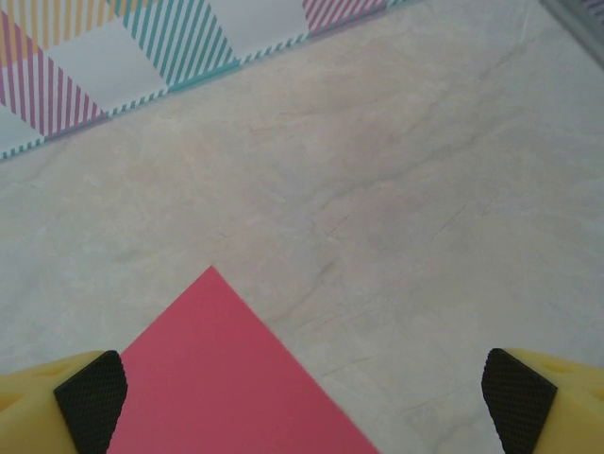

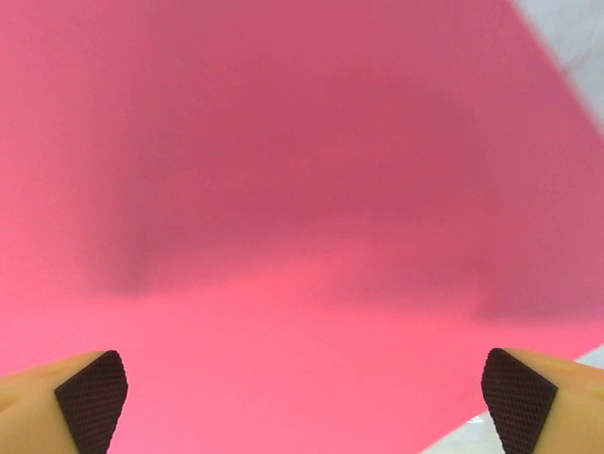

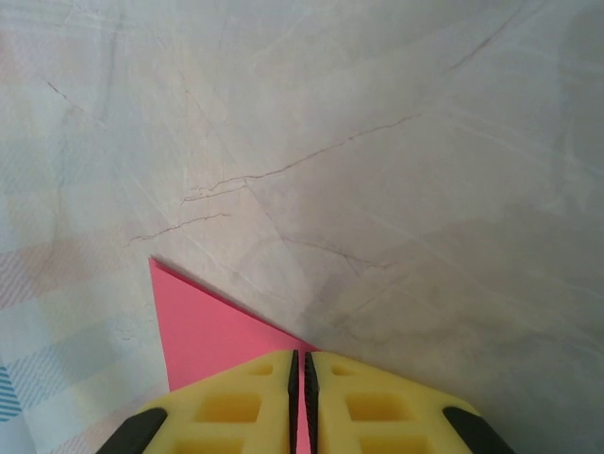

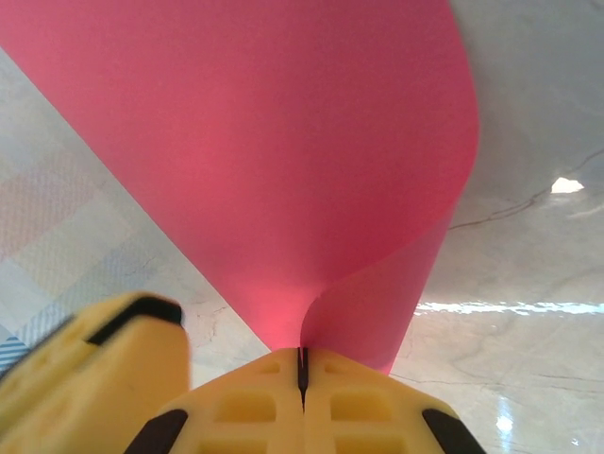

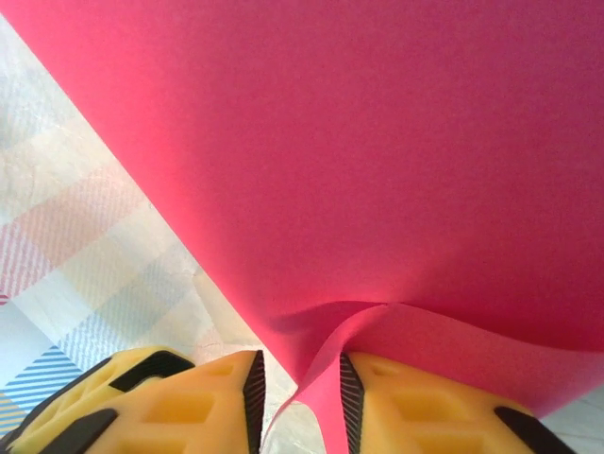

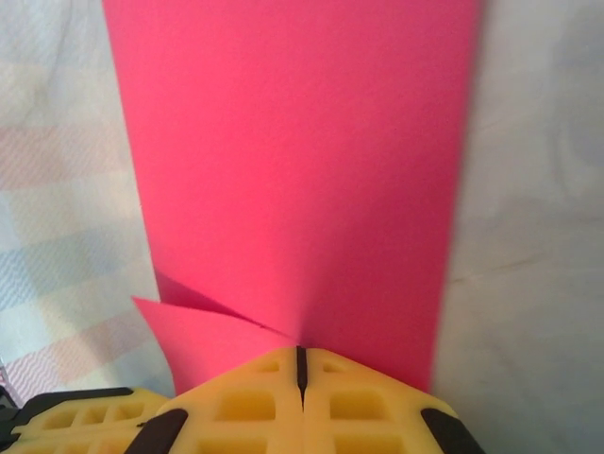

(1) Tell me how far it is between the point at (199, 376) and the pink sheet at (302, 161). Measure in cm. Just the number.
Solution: 9.6
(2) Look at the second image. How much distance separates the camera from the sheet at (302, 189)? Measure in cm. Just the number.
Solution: 10.0
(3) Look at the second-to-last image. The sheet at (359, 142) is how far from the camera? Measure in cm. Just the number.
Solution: 5.3
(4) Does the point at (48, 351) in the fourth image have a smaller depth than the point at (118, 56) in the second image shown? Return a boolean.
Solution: false
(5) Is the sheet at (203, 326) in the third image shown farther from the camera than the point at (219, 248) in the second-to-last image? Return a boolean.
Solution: true
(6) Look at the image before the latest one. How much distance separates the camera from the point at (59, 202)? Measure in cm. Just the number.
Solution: 14.1
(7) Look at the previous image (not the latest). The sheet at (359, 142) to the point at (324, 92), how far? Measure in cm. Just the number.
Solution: 0.8
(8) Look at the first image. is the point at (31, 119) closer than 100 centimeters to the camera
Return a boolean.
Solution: true
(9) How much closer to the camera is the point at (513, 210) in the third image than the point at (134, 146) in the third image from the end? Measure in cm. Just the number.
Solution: 5.0
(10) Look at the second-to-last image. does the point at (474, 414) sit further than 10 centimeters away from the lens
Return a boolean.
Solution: false
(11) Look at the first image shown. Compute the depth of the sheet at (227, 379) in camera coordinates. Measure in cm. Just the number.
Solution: 25.4
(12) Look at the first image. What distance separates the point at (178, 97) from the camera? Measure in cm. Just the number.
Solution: 40.4
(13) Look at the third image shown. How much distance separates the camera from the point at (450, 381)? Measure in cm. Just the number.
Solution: 6.9
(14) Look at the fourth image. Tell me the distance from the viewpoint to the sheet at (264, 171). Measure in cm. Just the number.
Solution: 8.6
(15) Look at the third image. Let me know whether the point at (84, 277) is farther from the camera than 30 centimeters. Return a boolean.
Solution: false
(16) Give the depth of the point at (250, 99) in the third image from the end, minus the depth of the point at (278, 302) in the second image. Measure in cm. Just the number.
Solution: -3.6
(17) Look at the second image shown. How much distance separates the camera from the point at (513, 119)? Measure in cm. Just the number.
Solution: 9.1
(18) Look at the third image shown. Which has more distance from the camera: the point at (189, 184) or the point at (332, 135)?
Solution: point at (189, 184)
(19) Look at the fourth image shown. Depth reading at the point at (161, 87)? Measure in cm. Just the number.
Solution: 8.5
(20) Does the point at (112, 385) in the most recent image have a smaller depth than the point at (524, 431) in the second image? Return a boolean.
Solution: false
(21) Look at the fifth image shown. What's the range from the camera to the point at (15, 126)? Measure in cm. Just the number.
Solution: 12.1
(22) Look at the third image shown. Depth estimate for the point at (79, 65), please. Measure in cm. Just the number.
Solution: 13.0
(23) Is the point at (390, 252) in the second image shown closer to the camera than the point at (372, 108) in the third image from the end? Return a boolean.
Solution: false
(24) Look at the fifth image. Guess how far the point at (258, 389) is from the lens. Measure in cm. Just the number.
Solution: 9.0
